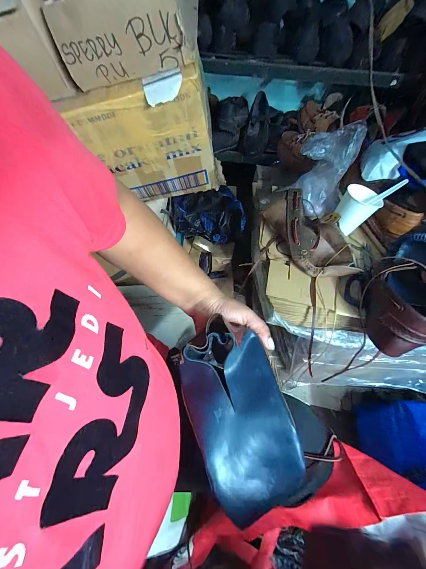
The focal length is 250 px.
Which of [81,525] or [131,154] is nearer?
[81,525]

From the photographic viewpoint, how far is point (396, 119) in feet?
2.18

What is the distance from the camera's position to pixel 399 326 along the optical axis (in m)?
0.35

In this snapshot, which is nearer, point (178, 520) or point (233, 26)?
point (178, 520)

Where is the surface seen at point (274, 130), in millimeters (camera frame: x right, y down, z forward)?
(199, -495, 800)

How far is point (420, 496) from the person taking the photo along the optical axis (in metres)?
0.37

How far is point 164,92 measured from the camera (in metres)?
0.34

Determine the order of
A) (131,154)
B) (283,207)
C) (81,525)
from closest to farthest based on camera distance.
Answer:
(81,525) → (131,154) → (283,207)

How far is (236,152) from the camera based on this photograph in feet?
2.66

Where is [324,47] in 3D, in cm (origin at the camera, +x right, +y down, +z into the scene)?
(29.4, -62.2, 65.7)

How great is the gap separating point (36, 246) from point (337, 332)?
17.92 inches

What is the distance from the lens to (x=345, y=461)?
43.3 cm

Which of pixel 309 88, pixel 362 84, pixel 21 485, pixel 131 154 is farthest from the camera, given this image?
pixel 309 88

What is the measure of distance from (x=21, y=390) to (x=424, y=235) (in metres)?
0.57

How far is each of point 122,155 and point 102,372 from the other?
0.38m

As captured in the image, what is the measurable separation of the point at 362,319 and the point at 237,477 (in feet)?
1.03

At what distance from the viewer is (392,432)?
0.60m

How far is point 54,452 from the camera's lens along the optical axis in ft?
0.44

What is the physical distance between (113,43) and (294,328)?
18.84 inches

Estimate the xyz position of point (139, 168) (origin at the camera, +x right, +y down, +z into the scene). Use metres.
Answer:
(-0.131, -0.206, 0.445)

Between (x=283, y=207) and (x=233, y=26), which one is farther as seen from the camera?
(x=233, y=26)

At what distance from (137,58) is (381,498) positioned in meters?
0.71

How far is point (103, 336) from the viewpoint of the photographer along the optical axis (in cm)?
16.9
